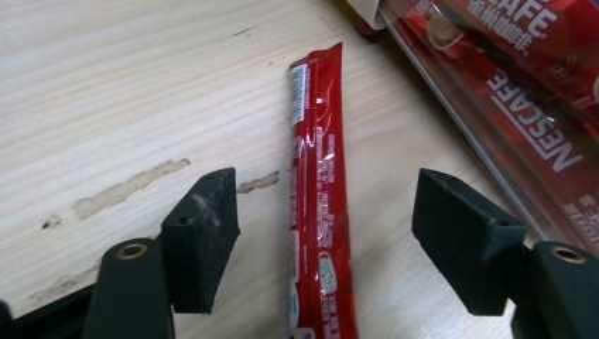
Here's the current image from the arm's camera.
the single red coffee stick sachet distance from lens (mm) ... 112
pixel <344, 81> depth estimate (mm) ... 150
